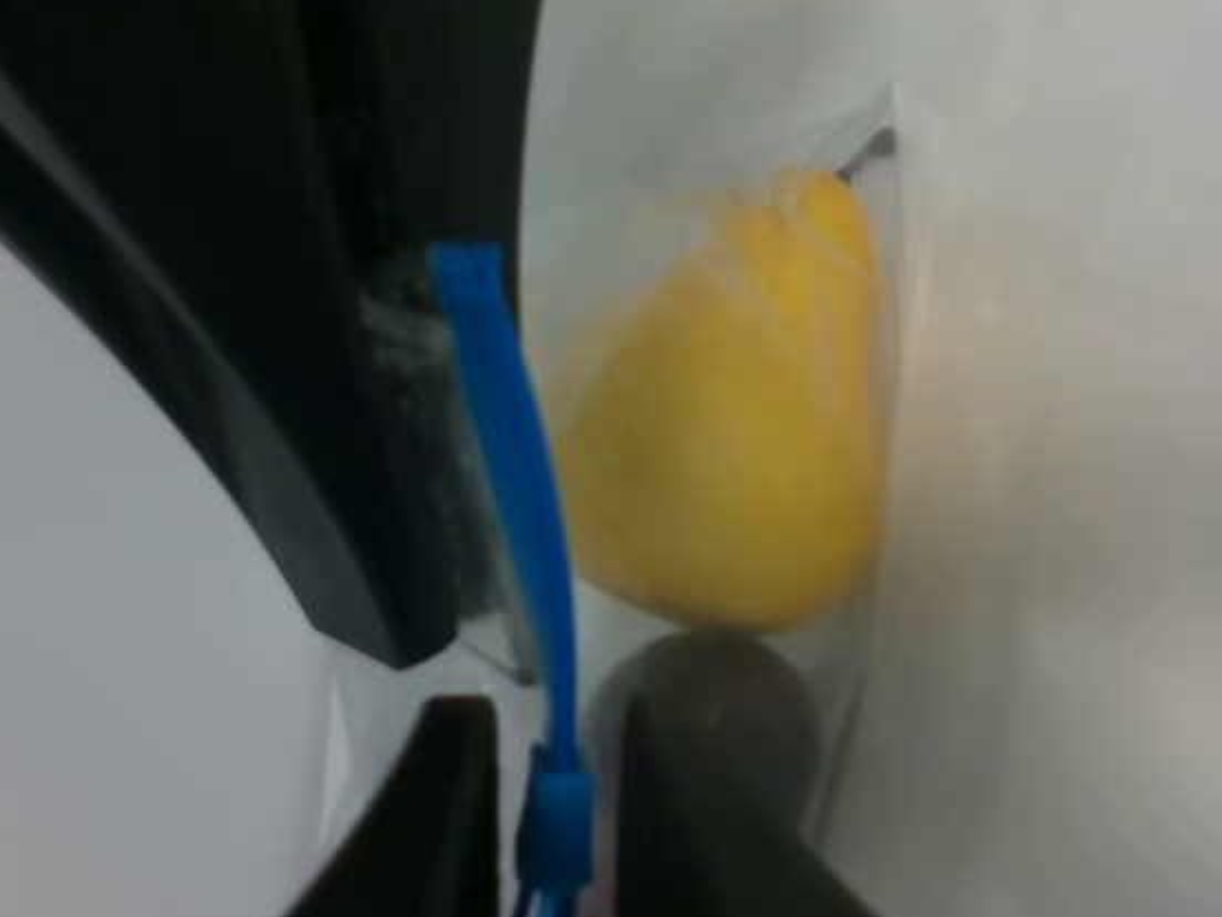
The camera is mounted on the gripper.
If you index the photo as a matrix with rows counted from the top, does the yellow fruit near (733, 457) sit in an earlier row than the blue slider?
Yes.

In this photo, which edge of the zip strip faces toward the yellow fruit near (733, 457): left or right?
Right.

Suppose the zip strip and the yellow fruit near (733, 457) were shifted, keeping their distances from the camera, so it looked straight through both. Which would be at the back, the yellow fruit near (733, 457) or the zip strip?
The yellow fruit.

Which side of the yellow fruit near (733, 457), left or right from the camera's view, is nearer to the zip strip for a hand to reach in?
Left.

